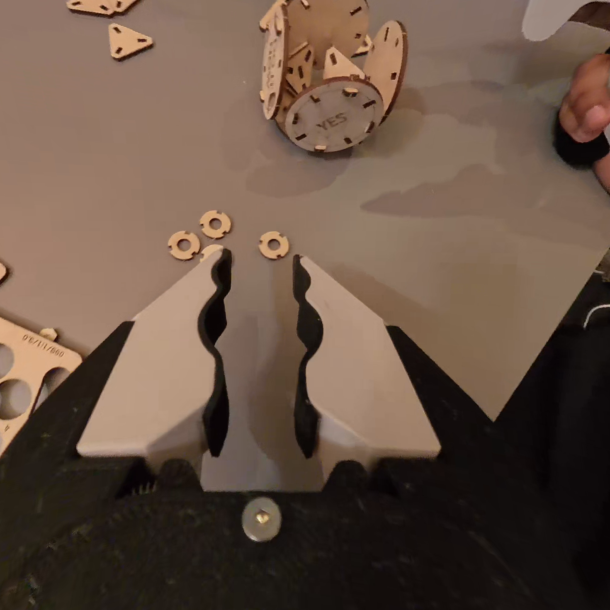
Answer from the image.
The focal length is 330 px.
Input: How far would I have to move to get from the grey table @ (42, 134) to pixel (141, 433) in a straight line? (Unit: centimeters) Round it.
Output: Estimated: 21 centimeters.
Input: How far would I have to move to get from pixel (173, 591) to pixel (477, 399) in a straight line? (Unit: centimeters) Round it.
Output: Estimated: 20 centimeters.
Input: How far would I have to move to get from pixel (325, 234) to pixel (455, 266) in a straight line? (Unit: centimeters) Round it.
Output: Estimated: 9 centimeters.
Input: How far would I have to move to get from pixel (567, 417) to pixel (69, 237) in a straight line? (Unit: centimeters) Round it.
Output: Estimated: 29 centimeters.
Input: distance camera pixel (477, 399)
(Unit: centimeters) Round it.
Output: Somewhere near 20 centimeters.
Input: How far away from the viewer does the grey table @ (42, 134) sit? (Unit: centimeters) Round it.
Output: Somewhere near 17 centimeters.
